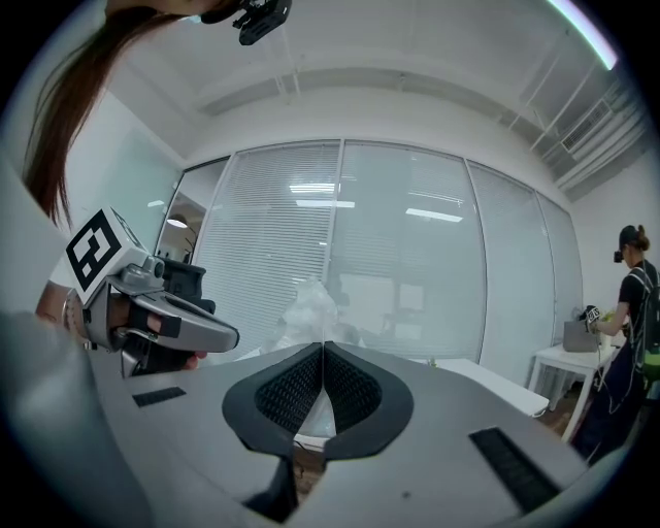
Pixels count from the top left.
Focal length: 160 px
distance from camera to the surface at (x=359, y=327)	82.3 centimeters
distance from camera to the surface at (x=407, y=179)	95.0 centimeters
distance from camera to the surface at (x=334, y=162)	106.5 centimeters
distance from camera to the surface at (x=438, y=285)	79.9 centimeters
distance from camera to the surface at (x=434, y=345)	73.7 centimeters
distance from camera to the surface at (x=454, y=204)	87.1 centimeters
